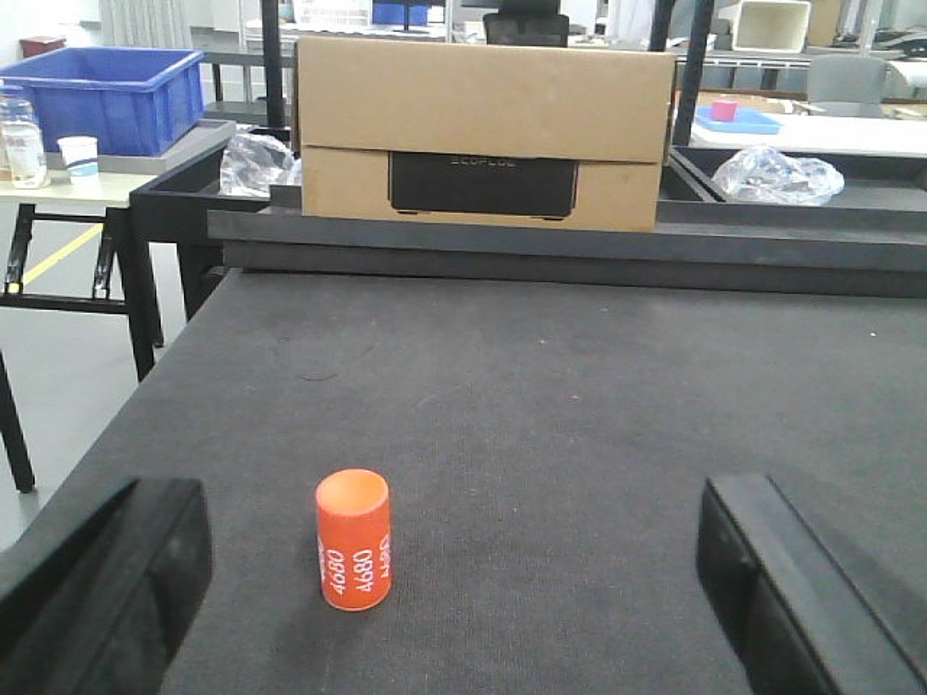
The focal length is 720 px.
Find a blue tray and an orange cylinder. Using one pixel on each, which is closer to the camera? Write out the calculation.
Blue tray: pixel (748, 122), depth ~ 228.3 cm
Orange cylinder: pixel (352, 498), depth ~ 44.4 cm
Depths: 44.4 < 228.3
Answer: orange cylinder
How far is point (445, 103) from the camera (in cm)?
88.4
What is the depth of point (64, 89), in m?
1.42
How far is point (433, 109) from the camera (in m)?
0.89
